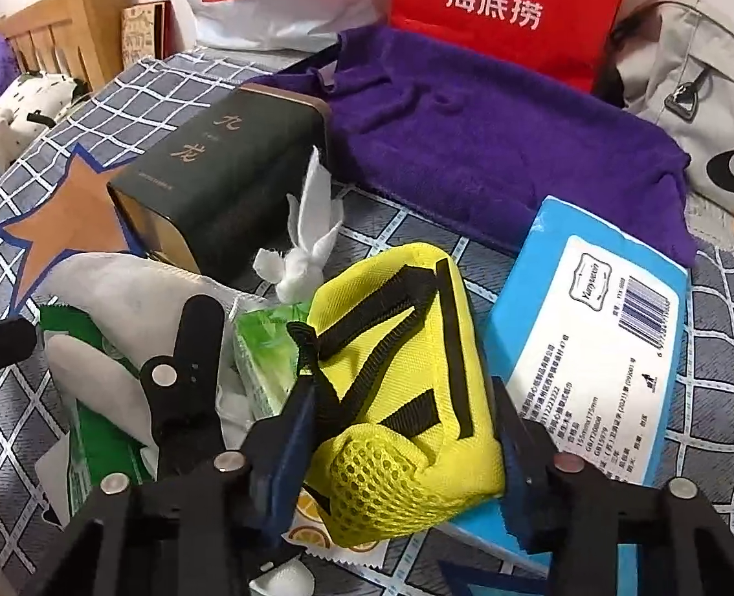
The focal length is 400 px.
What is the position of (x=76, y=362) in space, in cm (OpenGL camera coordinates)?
(-11.3, -2.5, -12.2)

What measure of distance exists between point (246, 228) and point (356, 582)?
0.590 feet

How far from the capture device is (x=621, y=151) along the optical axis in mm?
284

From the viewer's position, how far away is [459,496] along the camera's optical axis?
83mm

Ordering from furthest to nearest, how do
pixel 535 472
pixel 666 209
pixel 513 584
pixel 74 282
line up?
pixel 666 209
pixel 74 282
pixel 513 584
pixel 535 472

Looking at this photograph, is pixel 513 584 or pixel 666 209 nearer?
pixel 513 584

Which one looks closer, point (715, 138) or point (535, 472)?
point (535, 472)

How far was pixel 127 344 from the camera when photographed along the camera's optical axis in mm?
150

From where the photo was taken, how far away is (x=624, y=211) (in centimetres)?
24.8

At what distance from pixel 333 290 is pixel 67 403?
0.398 ft

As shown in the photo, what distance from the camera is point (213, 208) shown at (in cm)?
17.7

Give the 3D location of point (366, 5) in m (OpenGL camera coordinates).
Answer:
(-0.008, 0.322, -0.354)

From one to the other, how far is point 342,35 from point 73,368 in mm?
371

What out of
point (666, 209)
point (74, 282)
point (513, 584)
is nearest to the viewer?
point (513, 584)

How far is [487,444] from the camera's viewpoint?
0.295ft

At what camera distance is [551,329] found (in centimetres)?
13.8

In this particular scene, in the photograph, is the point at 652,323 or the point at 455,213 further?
the point at 455,213

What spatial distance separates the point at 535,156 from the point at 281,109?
0.198 meters

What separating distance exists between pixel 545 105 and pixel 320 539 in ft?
1.242

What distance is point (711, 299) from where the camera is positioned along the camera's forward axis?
207mm

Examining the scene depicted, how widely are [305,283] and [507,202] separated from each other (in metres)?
0.119

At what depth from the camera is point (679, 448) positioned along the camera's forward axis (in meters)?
0.158

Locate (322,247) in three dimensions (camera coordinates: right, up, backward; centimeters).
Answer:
(-2.4, 2.7, -21.1)
